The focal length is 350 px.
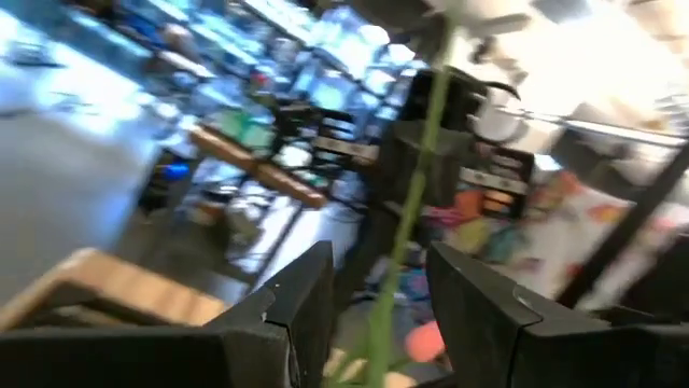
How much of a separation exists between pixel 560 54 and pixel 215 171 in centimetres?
376.2

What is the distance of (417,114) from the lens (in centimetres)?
29.3

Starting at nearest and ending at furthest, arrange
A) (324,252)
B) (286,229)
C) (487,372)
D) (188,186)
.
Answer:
1. (487,372)
2. (324,252)
3. (188,186)
4. (286,229)

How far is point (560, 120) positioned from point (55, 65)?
5.338m

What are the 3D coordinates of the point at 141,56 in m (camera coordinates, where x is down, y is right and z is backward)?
(-1.533, -2.252, -3.764)

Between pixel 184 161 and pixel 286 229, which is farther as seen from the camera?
pixel 184 161

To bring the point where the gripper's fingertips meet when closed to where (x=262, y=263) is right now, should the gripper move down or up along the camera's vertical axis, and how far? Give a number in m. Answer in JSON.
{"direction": "down", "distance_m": 0.347}

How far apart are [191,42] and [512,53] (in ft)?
12.766

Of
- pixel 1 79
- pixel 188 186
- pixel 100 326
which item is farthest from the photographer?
pixel 1 79

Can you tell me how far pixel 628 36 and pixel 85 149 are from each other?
4537 mm

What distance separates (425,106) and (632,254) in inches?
93.47

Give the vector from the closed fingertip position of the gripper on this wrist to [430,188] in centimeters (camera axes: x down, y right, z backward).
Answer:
(-2.6, 5.0, -14.6)

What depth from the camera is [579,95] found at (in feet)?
12.248

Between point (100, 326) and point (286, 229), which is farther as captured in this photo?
point (286, 229)

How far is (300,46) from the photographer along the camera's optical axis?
416.7 centimetres

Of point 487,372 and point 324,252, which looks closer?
point 487,372

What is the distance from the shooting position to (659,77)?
3.061 metres

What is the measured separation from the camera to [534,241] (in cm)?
252.5

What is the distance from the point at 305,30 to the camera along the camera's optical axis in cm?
416.3

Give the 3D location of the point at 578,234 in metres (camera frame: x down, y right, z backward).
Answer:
(0.246, 1.532, -2.297)

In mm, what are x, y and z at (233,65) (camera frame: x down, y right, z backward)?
(-1500, -1307, -3944)

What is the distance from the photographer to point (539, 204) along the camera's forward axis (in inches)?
102.90

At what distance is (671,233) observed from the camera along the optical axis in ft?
6.231

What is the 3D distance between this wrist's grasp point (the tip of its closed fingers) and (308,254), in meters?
0.026

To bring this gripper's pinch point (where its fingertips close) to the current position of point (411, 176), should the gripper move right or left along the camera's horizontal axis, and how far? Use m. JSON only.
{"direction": "right", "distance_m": 0.038}

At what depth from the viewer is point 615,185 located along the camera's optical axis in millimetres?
4282

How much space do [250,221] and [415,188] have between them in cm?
190.0
